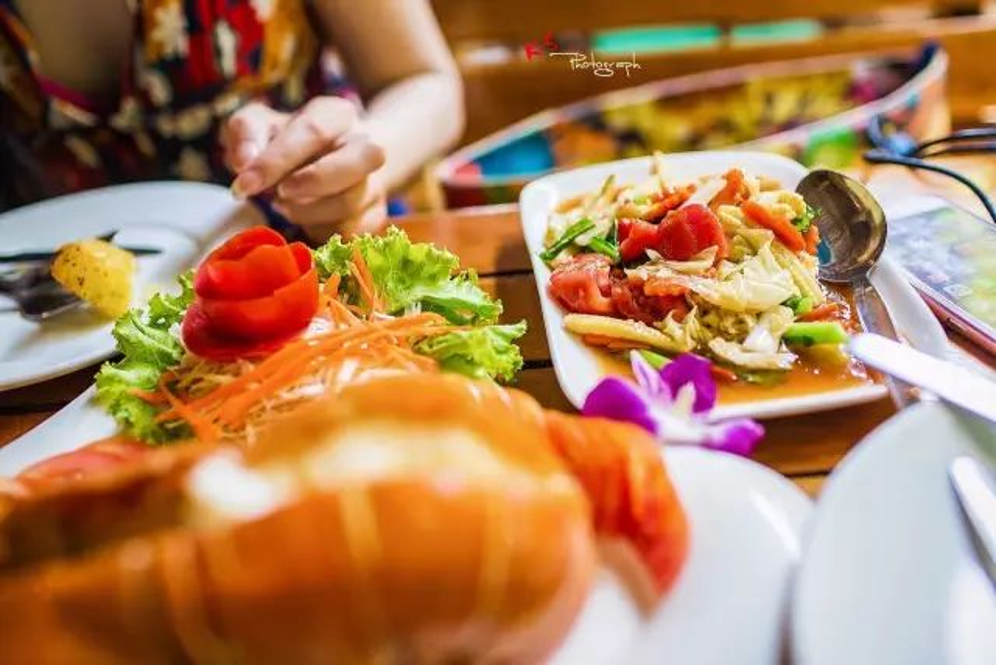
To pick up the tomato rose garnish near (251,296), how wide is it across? 2.7 inches
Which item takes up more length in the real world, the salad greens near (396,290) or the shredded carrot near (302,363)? the salad greens
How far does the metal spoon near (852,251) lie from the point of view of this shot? 25.2 inches
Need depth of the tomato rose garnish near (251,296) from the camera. 22.7 inches
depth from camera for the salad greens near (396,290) 24.8 inches
